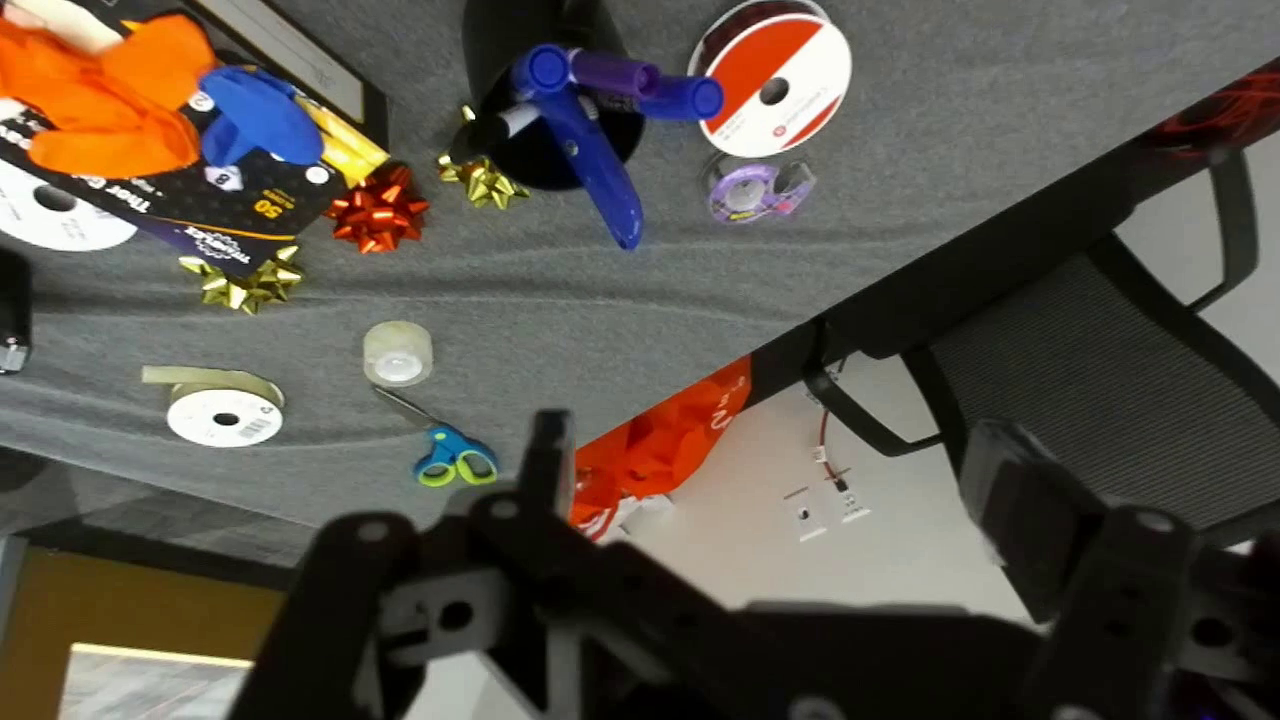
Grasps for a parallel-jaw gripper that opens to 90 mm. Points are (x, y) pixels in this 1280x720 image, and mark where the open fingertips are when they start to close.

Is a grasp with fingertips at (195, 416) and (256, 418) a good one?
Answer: No

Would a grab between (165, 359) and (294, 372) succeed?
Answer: No

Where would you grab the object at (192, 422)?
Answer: [[164, 401], [287, 408]]

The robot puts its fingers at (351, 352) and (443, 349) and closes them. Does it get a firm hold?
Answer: Yes

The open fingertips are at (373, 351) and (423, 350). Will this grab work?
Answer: No

